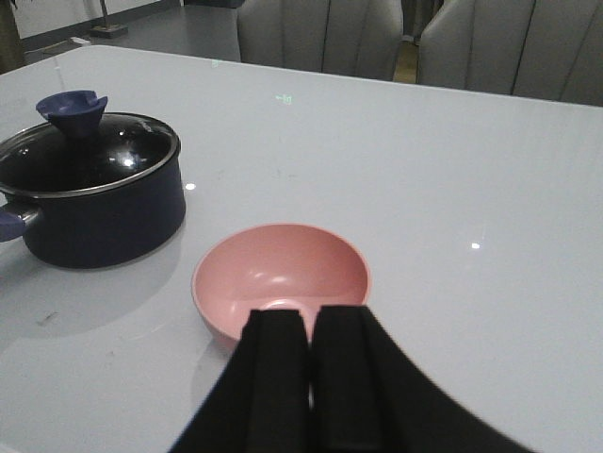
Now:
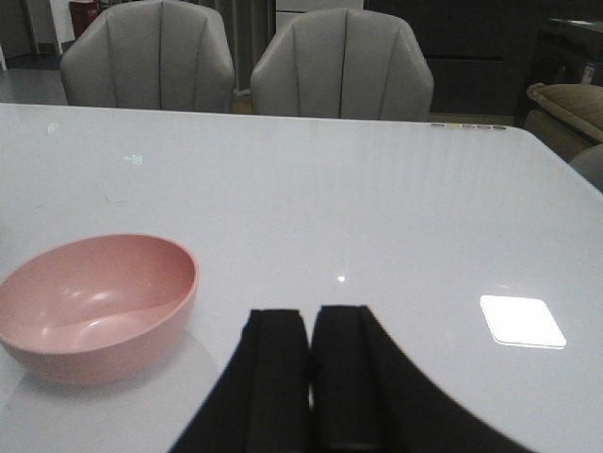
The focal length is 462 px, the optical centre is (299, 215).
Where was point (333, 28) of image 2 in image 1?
out of view
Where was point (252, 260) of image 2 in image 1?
[413, 260]
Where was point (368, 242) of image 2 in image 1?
[544, 260]
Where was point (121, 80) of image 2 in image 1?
[289, 33]
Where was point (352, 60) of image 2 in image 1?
[542, 23]
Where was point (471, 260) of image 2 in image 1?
out of view
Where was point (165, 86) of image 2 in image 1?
[330, 40]
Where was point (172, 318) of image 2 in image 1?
hidden
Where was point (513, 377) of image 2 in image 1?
out of view
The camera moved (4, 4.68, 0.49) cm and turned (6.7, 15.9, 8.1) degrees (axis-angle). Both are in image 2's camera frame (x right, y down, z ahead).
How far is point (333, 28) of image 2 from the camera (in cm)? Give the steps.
In image 1: out of view, so can't triangulate
Estimated depth ≈ 124.9 cm
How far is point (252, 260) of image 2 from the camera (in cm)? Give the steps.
In image 1: (413, 260)
Lens distortion: small
With the camera's turn undone = (413, 260) rotated by (-6.7, -15.9, -8.1) degrees = (293, 306)
Parallax in y = 306 − 260 = 46 px
Pixels from centre = 306 − 215 = 91 px
Depth = (focal length × move down − pixels from centre × move ahead) ÷ parallax = (462 × 4.68 − 91 × 0.49) ÷ 46 = (2162.16 − 44.59) ÷ 46 = 2117.57 ÷ 46 = 46.0 cm
